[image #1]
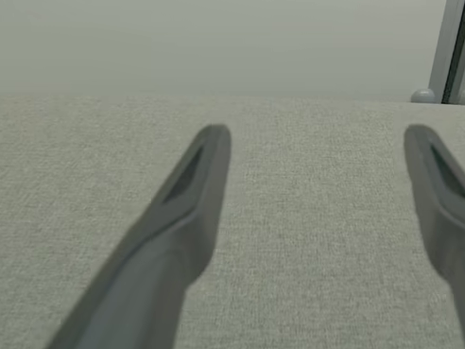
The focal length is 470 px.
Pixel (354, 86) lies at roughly 71.1 cm from the camera.
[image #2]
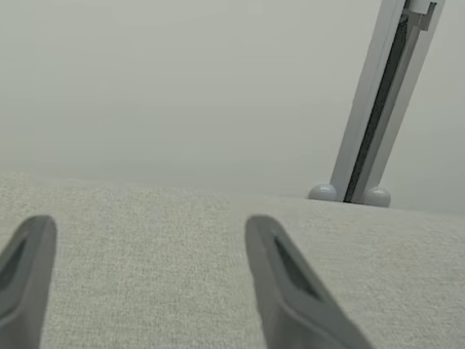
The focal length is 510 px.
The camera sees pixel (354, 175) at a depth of 79.6 cm.
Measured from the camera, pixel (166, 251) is 32.0 cm away.
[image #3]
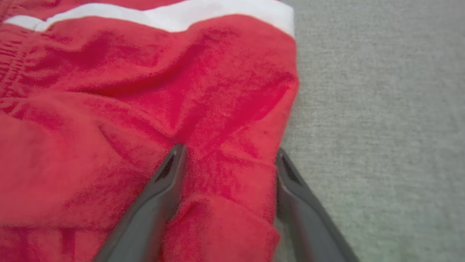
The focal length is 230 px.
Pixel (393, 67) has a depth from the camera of 11.4 cm.
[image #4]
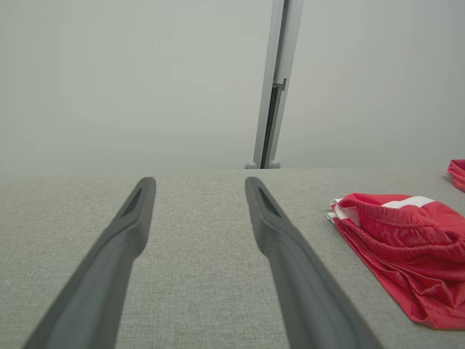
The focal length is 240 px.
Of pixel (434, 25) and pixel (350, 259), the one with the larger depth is pixel (434, 25).
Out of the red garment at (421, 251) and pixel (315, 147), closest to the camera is the red garment at (421, 251).
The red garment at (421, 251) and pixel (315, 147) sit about 62.3 cm from each other.
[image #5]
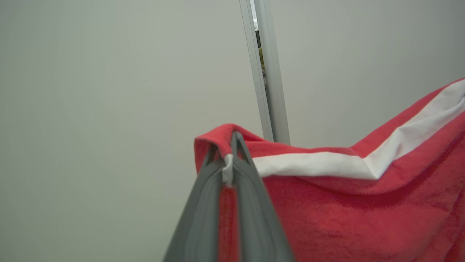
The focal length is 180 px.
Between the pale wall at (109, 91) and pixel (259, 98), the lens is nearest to the pale wall at (109, 91).
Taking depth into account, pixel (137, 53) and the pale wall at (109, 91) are 10.3 cm apart.
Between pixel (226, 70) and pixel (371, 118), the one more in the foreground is pixel (226, 70).
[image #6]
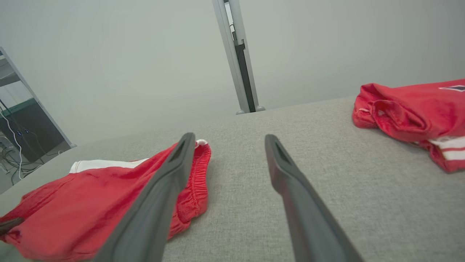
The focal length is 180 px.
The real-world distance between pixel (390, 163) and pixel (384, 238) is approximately 9.4 cm.
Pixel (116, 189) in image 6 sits 25.7 cm from the camera.
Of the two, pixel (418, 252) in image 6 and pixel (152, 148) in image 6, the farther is pixel (152, 148) in image 6.
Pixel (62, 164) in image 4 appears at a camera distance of 67.2 cm.
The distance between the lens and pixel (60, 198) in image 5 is 37.3 cm.
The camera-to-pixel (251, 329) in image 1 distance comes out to 22.0 cm.
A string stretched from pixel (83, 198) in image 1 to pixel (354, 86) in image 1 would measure 51.6 cm.
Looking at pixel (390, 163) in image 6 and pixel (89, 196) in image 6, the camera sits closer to pixel (390, 163) in image 6.
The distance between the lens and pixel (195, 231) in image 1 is 8.3 cm.
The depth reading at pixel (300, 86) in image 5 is 49.5 cm.
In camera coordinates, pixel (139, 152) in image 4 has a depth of 70.5 cm.
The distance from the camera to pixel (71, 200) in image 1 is 30.4 cm.
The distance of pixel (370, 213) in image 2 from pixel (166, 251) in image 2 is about 18.7 cm.
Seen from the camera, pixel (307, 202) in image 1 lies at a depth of 28.7 cm.
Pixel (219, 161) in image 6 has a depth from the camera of 27.2 cm.
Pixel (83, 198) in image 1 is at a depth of 30.5 cm.
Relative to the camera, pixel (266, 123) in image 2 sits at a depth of 71.3 cm.
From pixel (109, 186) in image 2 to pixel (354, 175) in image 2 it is 49.0 cm.
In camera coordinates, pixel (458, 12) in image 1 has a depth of 62.2 cm.
